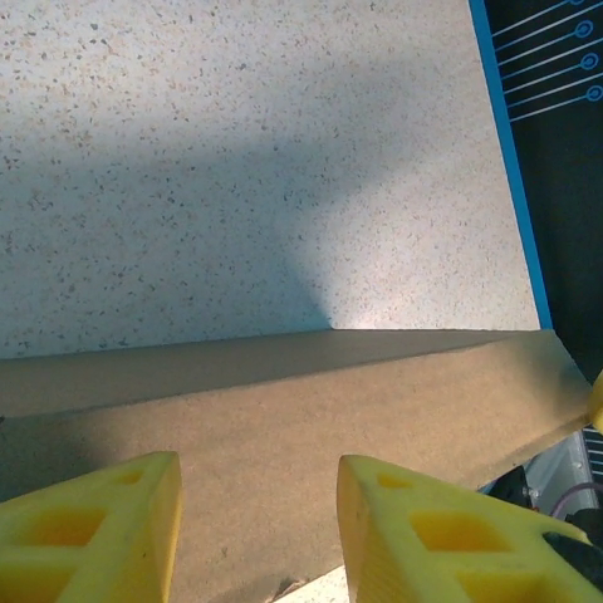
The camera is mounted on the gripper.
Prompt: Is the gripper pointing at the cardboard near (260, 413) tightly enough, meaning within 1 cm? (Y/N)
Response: N

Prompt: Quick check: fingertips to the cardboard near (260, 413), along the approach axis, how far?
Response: 0.043 m

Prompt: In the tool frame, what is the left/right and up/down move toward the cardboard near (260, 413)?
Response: right 0.001 m / down 0.020 m

